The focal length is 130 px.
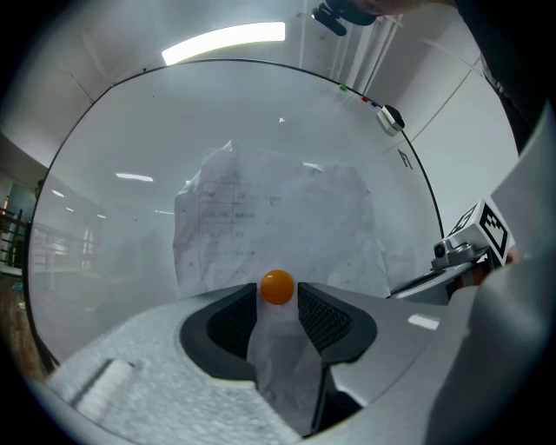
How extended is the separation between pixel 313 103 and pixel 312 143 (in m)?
0.146

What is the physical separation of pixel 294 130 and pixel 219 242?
0.625 feet

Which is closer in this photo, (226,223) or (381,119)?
(226,223)

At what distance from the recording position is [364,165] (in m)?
0.195

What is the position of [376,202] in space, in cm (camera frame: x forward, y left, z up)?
(17.6, -15.4, 3.0)

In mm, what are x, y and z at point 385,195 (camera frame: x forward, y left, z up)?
(187, -185, 43)

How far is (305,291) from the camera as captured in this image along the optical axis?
7.9cm

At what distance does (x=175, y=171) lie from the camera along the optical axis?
12.2 centimetres

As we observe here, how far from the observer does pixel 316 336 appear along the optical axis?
0.062 m

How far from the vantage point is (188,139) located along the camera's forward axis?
0.450 ft

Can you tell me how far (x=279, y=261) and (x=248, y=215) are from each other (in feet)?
0.166

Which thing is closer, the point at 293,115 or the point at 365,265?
the point at 365,265

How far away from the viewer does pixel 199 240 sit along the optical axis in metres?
0.097

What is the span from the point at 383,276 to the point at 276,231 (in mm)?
131

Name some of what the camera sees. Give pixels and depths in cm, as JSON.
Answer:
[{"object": "orange ball", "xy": [278, 287], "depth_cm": 10.4}]

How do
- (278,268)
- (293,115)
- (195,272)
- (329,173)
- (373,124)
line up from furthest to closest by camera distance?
(373,124)
(293,115)
(329,173)
(278,268)
(195,272)

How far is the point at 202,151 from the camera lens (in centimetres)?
13.6

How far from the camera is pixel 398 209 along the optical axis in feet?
0.620
